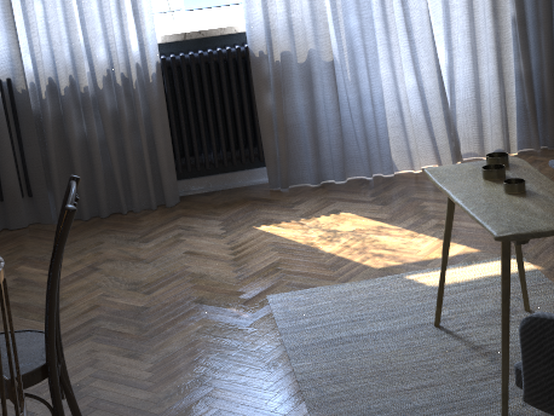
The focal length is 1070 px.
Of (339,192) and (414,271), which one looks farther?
(339,192)

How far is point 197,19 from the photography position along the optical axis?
553 cm

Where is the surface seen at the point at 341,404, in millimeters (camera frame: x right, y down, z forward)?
(190, 575, 3155)

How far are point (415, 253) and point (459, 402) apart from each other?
129cm

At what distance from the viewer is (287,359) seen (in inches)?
138

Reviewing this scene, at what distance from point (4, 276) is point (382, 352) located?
65.9 inches

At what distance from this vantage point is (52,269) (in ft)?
8.56

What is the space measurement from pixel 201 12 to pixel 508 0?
5.13ft

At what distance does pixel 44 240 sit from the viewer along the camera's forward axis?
16.7 feet

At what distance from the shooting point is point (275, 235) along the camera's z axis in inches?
187

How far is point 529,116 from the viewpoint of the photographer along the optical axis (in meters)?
5.52

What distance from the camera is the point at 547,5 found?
5341 mm

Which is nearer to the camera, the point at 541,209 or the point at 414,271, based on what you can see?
the point at 541,209

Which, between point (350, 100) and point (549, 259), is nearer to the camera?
point (549, 259)

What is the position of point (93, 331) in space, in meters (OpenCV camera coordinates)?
(-0.67, 0.45, 3.93)

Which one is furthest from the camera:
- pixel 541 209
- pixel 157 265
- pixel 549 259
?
pixel 157 265

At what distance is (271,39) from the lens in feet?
17.1

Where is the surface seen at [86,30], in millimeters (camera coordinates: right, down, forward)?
(-900, -838, 5068)

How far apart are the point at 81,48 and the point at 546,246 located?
236 centimetres

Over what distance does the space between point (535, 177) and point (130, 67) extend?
8.14 ft

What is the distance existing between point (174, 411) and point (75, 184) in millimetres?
880

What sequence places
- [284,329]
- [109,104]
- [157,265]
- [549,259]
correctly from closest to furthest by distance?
[284,329] → [549,259] → [157,265] → [109,104]

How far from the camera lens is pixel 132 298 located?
4.22 meters
